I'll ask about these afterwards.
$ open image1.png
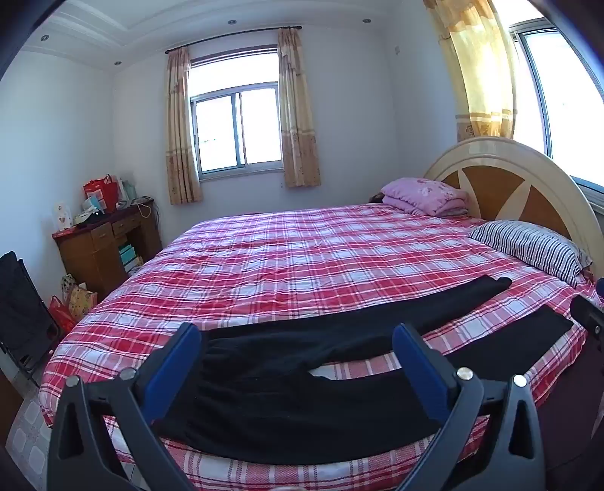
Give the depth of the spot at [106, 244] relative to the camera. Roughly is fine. 1.48 m.
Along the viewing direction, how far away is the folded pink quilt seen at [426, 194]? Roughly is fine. 1.24 m.
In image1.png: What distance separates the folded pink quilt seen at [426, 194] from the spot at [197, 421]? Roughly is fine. 1.52 m.
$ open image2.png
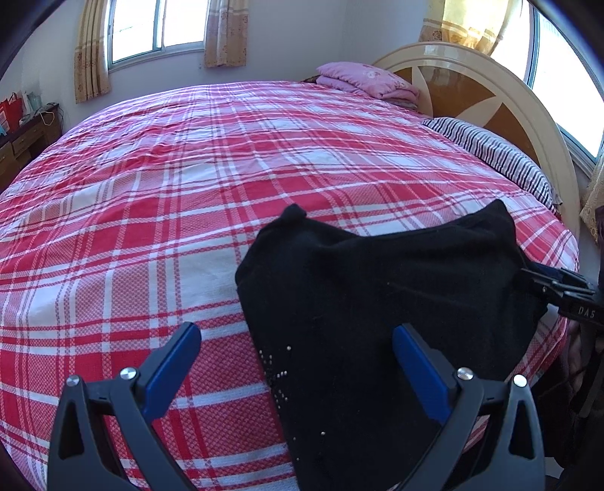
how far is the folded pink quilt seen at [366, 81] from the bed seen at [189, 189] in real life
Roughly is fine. 1.20 m.
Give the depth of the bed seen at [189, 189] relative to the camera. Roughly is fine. 0.23 m.
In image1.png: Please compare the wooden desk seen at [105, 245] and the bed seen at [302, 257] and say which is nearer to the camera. The bed.
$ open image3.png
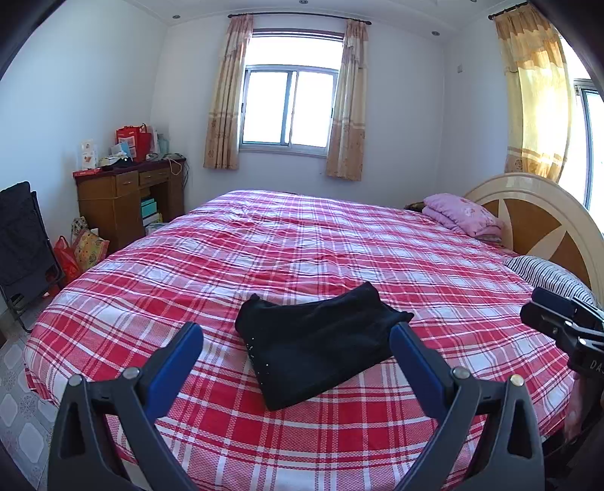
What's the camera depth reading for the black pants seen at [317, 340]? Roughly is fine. 0.34 m.
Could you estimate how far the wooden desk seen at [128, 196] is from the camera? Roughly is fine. 1.45 m.
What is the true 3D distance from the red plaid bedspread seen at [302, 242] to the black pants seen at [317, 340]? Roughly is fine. 0.45 m.
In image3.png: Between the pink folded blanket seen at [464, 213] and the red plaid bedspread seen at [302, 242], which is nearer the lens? The red plaid bedspread.
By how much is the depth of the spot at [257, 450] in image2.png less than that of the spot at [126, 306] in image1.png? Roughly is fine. 0.45 m.
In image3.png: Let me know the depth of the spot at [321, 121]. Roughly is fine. 2.16 m.
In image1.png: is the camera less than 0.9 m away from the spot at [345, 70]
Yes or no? No.
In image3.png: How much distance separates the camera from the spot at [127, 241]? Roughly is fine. 1.51 m.
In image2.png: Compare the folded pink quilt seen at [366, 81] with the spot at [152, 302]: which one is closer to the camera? The spot at [152, 302].
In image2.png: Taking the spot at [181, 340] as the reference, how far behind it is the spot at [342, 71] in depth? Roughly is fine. 0.93 m.
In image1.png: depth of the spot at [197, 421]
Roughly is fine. 0.26 m.
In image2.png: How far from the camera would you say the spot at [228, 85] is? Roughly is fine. 0.90 m.
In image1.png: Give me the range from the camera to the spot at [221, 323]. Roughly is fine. 0.50 m.
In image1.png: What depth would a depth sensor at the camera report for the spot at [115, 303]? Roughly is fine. 0.56 m.
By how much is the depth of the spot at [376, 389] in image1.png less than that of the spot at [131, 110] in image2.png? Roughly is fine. 0.26 m.
